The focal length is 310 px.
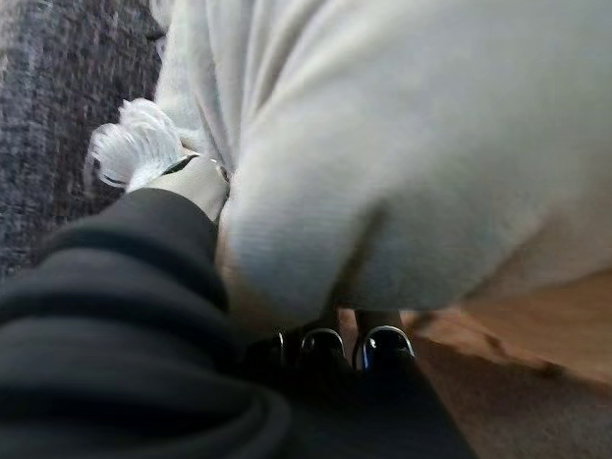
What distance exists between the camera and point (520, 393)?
1.192 ft

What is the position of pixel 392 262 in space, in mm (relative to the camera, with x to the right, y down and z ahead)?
(20, 7, 73)

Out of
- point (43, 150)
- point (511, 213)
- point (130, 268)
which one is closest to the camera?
point (130, 268)

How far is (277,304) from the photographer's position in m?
0.072

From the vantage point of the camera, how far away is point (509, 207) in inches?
2.64

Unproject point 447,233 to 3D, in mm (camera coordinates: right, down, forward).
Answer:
(30, 1, 69)

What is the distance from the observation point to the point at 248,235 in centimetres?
6.6

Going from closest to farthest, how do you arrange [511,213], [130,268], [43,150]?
[130,268] < [511,213] < [43,150]

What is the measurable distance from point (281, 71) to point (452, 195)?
0.057 metres

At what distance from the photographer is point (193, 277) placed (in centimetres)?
5.3

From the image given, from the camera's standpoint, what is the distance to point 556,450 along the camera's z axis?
0.344m

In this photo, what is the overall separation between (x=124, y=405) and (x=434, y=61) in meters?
0.081

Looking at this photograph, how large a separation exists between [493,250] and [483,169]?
0.060 feet

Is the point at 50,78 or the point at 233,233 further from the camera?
the point at 50,78

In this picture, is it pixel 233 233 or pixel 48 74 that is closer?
pixel 233 233

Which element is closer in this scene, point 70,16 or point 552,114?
point 552,114

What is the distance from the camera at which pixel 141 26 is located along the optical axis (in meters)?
0.170

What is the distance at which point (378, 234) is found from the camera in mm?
68

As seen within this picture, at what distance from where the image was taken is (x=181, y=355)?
0.161 ft

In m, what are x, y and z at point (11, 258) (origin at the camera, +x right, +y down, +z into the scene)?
(-0.125, 0.012, 0.124)

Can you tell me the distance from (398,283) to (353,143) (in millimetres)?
35

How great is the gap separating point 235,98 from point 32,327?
84mm
